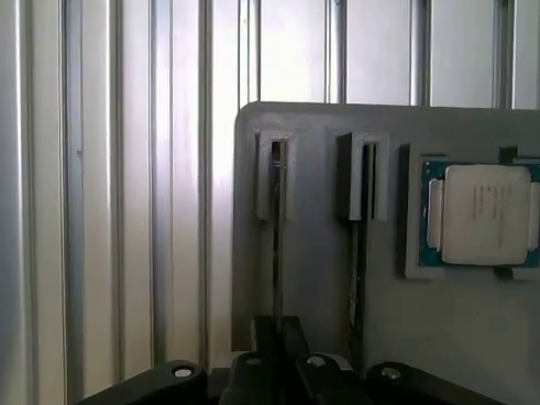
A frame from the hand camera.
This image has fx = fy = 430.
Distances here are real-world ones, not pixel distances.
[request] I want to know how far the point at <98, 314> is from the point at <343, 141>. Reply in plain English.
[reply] They're about 13.4 cm apart.
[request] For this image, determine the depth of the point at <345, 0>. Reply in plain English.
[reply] 19.9 cm or so.
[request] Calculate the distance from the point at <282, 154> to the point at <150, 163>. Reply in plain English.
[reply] Around 6.3 cm, point to point.
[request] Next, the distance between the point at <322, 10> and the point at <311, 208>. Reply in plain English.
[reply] Just about 9.1 cm.
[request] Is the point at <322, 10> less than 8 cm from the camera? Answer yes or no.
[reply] no
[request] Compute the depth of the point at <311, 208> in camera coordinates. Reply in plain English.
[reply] Roughly 19.6 cm from the viewpoint.
